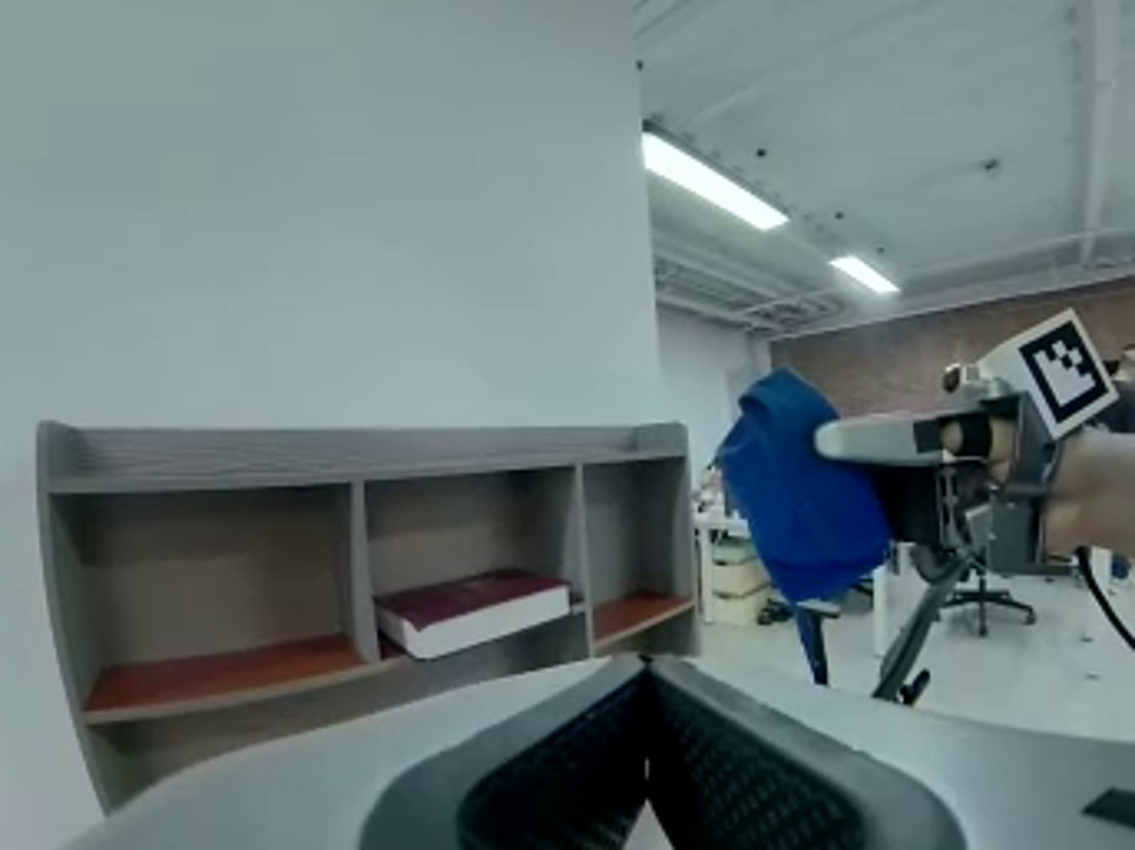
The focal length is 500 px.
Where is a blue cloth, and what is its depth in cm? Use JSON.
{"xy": [818, 524], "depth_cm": 29.9}
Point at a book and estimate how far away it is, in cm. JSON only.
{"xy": [451, 616], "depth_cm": 51.4}
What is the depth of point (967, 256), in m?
3.770
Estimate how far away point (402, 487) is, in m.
0.637
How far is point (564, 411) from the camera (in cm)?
86.3
